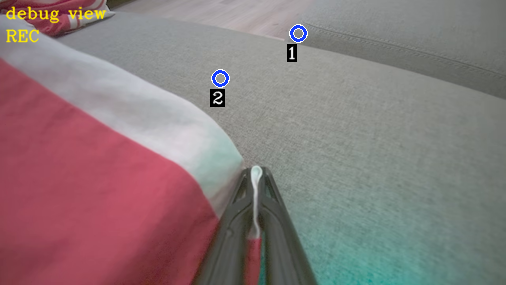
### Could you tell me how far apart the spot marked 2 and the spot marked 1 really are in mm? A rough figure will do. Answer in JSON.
{"result_mm": 279}

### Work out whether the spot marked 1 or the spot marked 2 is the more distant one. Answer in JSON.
{"result": "spot marked 1"}

